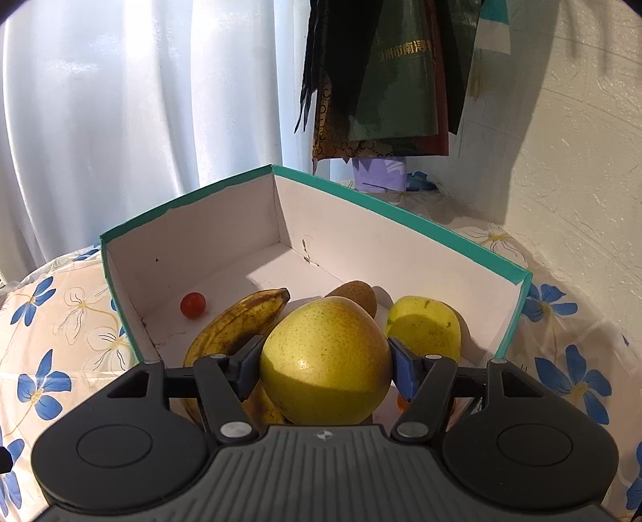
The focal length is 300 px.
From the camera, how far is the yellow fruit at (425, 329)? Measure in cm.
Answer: 20.4 centimeters
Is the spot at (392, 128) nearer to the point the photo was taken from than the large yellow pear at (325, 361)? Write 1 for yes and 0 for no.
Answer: 0
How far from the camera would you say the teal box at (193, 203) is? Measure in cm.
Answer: 27.6 centimeters
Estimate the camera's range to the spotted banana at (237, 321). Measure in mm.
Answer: 236 millimeters
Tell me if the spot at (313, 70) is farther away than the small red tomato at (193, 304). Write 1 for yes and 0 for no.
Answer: 0
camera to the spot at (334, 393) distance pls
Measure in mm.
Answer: 97 millimeters
